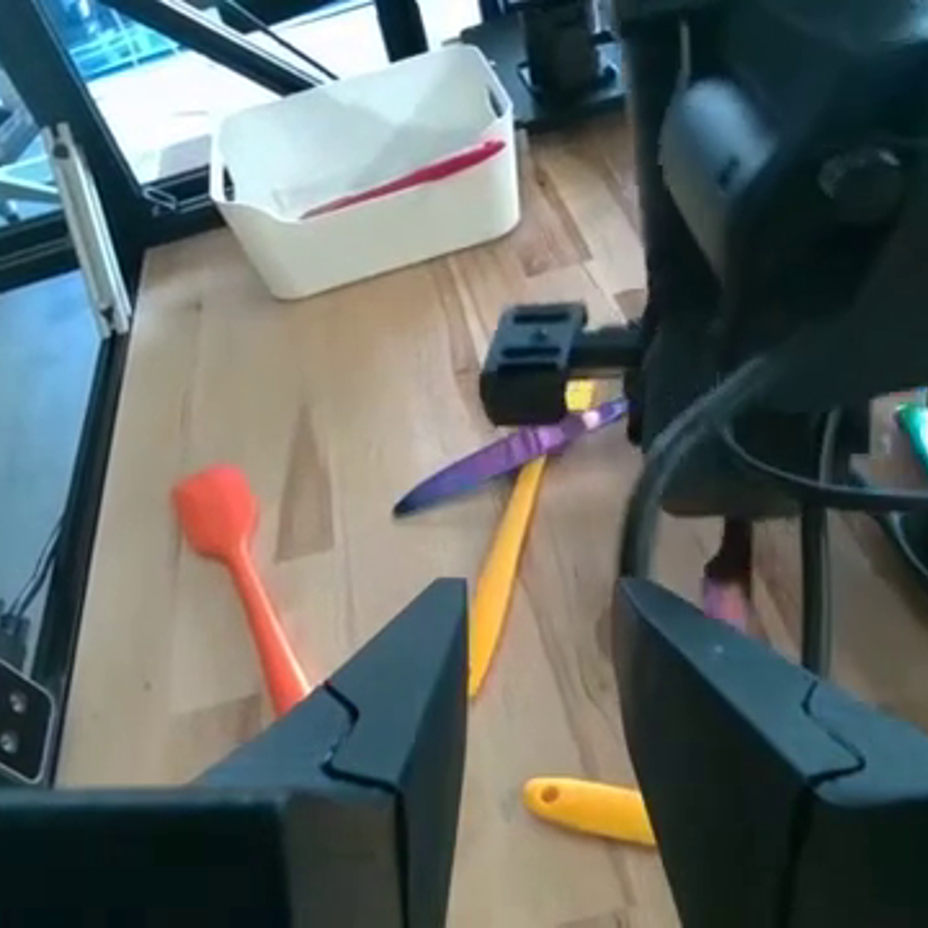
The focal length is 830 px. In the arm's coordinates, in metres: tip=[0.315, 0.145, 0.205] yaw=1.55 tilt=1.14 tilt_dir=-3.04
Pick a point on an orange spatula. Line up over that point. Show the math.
Orange spatula: pixel (212, 498)
Where the gripper would land: below the image
Gap right in the image: about -0.206 m
Gap up in the image: about 0.232 m
Image right, in the arm's axes = (cos(yaw), sin(yaw)) = (cos(1.55), sin(1.55)) = (0.021, 1.000)
Image up, in the arm's axes = (-sin(yaw), cos(yaw)) = (-1.000, 0.021)
Move = gap right * image right + gap up * image up = -0.206 * (0.021, 1.000) + 0.232 * (-1.000, 0.021) = (-0.236, -0.201) m
Goal = tip + move = (0.315, 0.145) + (-0.236, -0.201) = (0.079, -0.056) m
Distance to move = sqrt((-0.236)^2 + (-0.201)^2) = 0.310 m
Lined up already (within 0.02 m)? 0.310 >= 0.02, so no
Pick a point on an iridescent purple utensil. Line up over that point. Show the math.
Iridescent purple utensil: pixel (498, 460)
Where the gripper would land: below the image
Gap right in the image: about -0.051 m
Gap up in the image: about 0.229 m
Image right, in the arm's axes = (cos(yaw), sin(yaw)) = (cos(1.55), sin(1.55)) = (0.021, 1.000)
Image up, in the arm's axes = (-sin(yaw), cos(yaw)) = (-1.000, 0.021)
Move = gap right * image right + gap up * image up = -0.051 * (0.021, 1.000) + 0.229 * (-1.000, 0.021) = (-0.230, -0.046) m
Goal = tip + move = (0.315, 0.145) + (-0.230, -0.046) = (0.085, 0.099) m
Distance to move = sqrt((-0.230)^2 + (-0.046)^2) = 0.235 m
Lined up already (within 0.02 m)? 0.235 >= 0.02, so no
